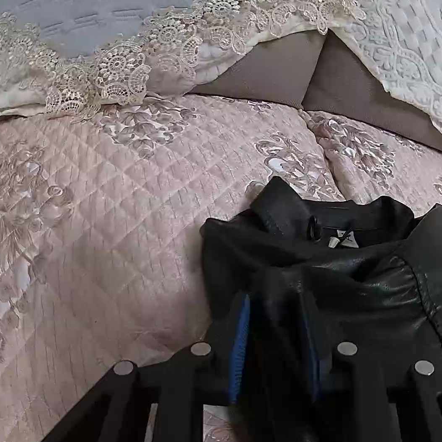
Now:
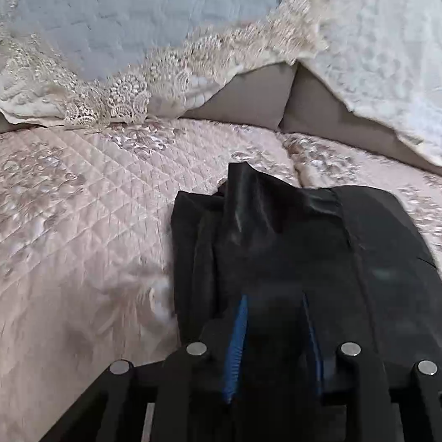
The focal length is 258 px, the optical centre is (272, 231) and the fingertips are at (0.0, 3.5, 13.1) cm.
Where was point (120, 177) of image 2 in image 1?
[119, 189]
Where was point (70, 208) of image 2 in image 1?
[59, 243]
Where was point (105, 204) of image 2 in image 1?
[103, 233]
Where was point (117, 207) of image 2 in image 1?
[119, 238]
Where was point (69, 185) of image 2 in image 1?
[53, 206]
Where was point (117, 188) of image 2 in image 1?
[115, 207]
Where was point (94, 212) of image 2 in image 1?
[89, 248]
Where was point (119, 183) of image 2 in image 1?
[118, 197]
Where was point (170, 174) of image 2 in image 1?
[183, 180]
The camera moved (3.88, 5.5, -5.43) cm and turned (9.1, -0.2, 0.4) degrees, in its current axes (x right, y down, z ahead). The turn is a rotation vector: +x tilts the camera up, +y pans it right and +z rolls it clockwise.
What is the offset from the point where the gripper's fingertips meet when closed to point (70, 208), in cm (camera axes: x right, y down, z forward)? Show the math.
In image 1: (59, 243)
Lens distortion: too large to triangulate
Estimated depth ≈ 19.5 cm
Right of the camera ≈ -19.7 cm
Down from the camera ≈ -2.2 cm
From the fingertips = (right, down, depth) − fingertips = (-19.7, -2.2, 19.5) − (0.0, 3.5, 13.1) = (-19.7, -5.7, 6.4) cm
Between the fingers? no
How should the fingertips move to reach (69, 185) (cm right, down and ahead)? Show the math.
In image 1: (53, 206)
Lens distortion: too large to triangulate
Estimated depth ≈ 21.5 cm
Right of the camera ≈ -22.3 cm
Down from the camera ≈ -5.0 cm
From the fingertips = (right, down, depth) − fingertips = (-22.3, -5.0, 21.5) − (0.0, 3.5, 13.1) = (-22.3, -8.5, 8.4) cm
Between the fingers? no
